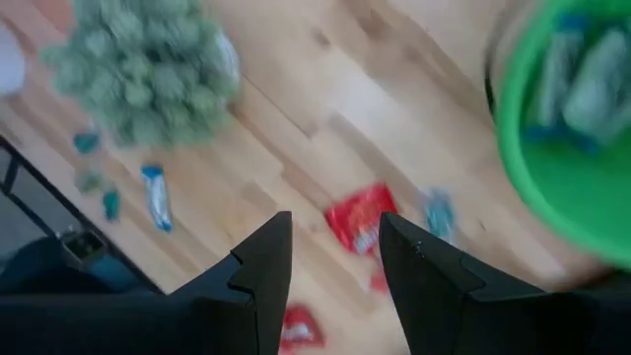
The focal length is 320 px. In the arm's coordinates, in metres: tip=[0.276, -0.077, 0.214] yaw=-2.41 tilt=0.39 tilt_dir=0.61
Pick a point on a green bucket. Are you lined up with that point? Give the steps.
Green bucket: at (573, 183)
Where the gripper would land: (414, 129)
Offset right in the image: about 0.109 m
Offset up in the image: about -0.017 m
Image right, in the arm's axes = (cos(yaw), sin(yaw)) = (cos(-2.41), sin(-2.41)) = (-0.744, -0.668)
Image up, in the arm's axes = (-sin(yaw), cos(yaw)) = (0.668, -0.744)
Move = offset right * image right + offset up * image up = 0.109 * (-0.744, -0.668) + (-0.017) * (0.668, -0.744) = (-0.092, -0.060) m
Target = tip + move = (0.276, -0.077) + (-0.092, -0.060) = (0.184, -0.137) m
Distance to move = sqrt((-0.092)^2 + (-0.060)^2) = 0.110 m
Lined up (within 0.02 m)? 0.110 >= 0.02, so no
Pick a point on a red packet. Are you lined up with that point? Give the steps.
Red packet: at (353, 216)
Where the gripper would land: (414, 129)
Offset right in the image: about -0.054 m
Offset up in the image: about -0.097 m
Image right, in the arm's axes = (cos(yaw), sin(yaw)) = (cos(-2.41), sin(-2.41)) = (-0.744, -0.668)
Image up, in the arm's axes = (-sin(yaw), cos(yaw)) = (0.668, -0.744)
Move = offset right * image right + offset up * image up = -0.054 * (-0.744, -0.668) + (-0.097) * (0.668, -0.744) = (-0.025, 0.108) m
Target = tip + move = (0.276, -0.077) + (-0.025, 0.108) = (0.251, 0.031) m
Distance to move = sqrt((-0.025)^2 + 0.108^2) = 0.111 m
Lined up (within 0.02 m)? 0.111 >= 0.02, so no
